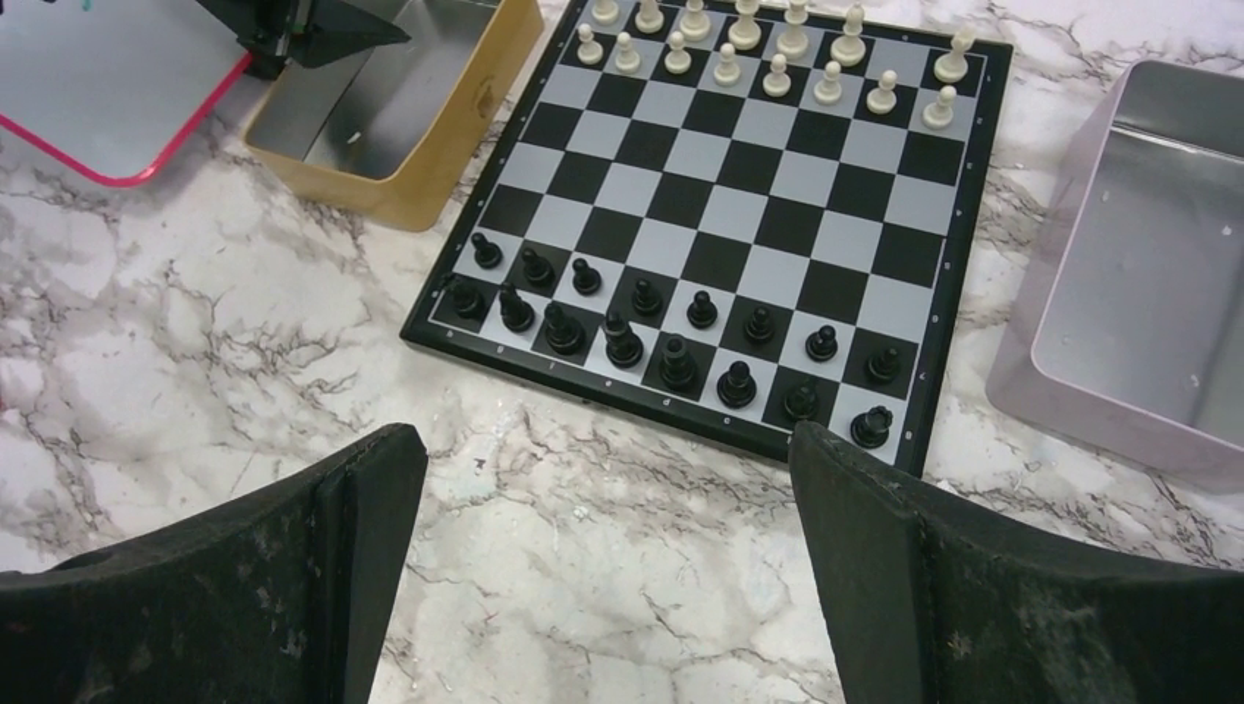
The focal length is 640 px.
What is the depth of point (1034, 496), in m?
0.30
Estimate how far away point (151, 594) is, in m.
0.07
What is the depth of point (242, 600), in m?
0.08
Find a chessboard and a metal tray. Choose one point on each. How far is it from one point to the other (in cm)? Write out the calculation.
Chessboard: pixel (697, 270), depth ~ 34.8 cm
Metal tray: pixel (1121, 352), depth ~ 31.8 cm
Difference in the image plane ~ 21.6 cm
Depth difference = 34.8 - 31.8 = 3.0 cm
Total distance = sqrt(difference in the image plane**2 + depth difference**2) = sqrt(21.6**2 + 3.0**2) = 21.8 cm
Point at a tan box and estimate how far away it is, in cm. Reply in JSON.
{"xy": [368, 125], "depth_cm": 43.8}
